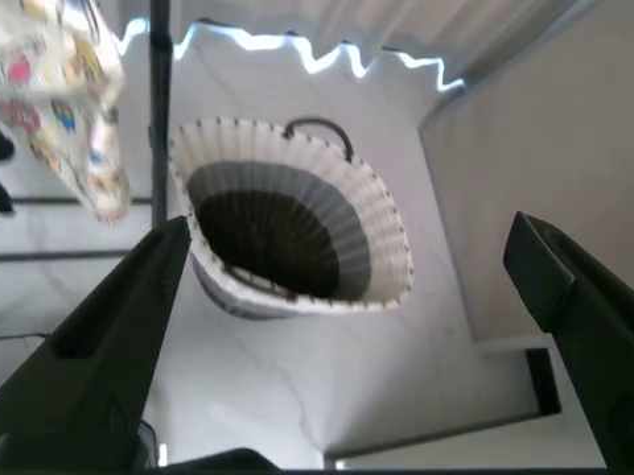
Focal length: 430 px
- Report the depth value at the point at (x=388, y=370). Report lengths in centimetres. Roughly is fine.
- 126 centimetres
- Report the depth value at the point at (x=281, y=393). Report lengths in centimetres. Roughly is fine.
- 114 centimetres
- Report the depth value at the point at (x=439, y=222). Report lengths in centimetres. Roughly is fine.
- 147 centimetres
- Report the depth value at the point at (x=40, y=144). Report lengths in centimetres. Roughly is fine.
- 54 centimetres
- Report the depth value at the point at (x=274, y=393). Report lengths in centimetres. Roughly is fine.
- 113 centimetres
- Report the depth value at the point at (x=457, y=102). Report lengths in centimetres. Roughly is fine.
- 145 centimetres
